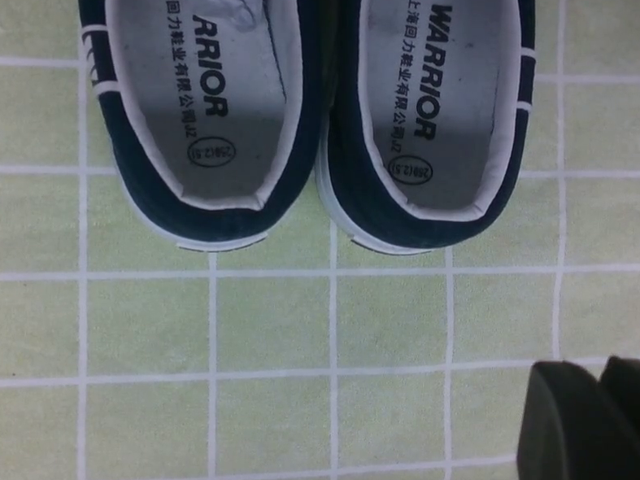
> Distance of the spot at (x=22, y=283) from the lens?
10.9 in
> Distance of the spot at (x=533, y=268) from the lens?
12.3 in
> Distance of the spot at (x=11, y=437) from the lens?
10.8 in
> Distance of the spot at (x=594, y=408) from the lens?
3.9 in
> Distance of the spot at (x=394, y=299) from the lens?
11.9 in
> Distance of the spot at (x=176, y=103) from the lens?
9.7 in
